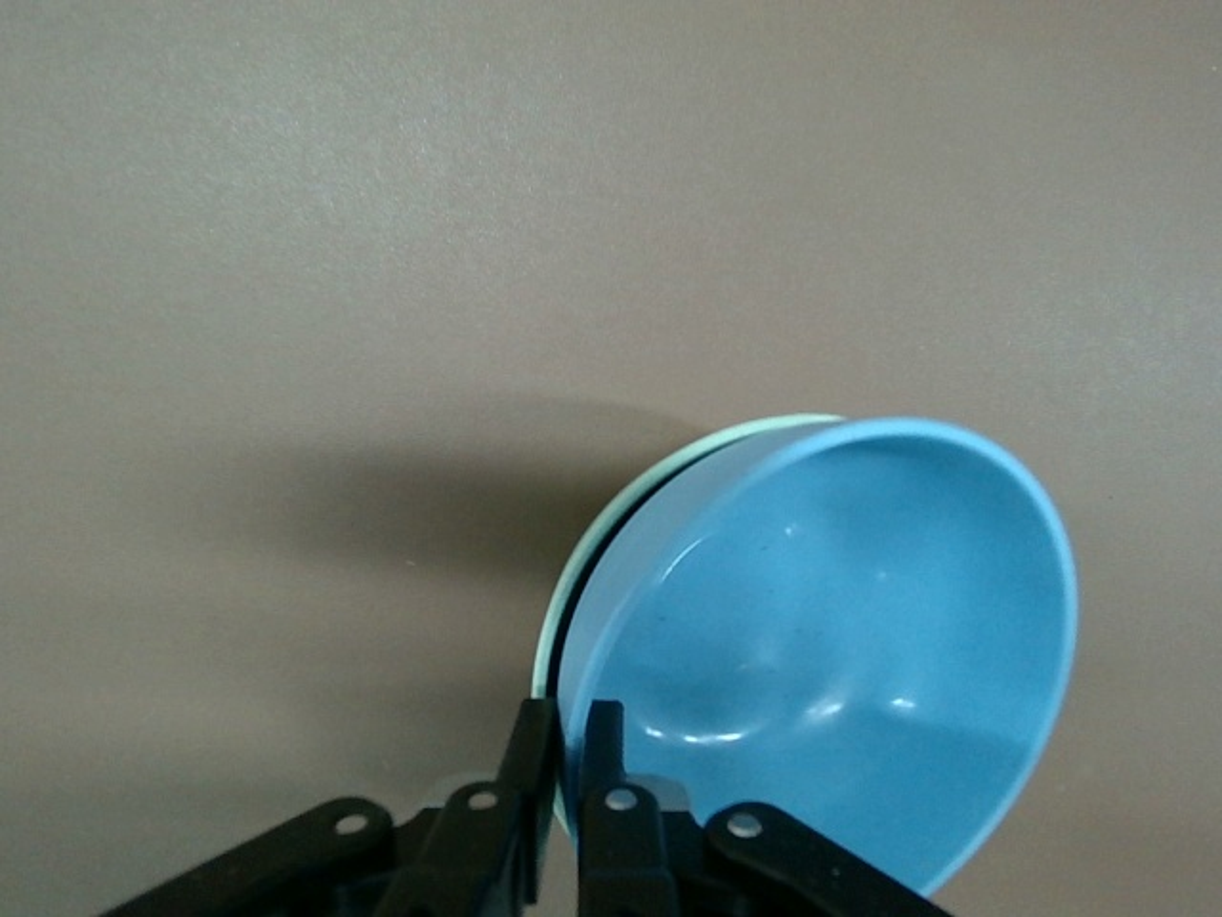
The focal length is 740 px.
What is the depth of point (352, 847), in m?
0.105
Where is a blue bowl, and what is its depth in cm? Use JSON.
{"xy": [825, 610], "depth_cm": 20.7}
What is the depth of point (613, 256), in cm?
21.3
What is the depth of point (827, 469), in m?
0.188
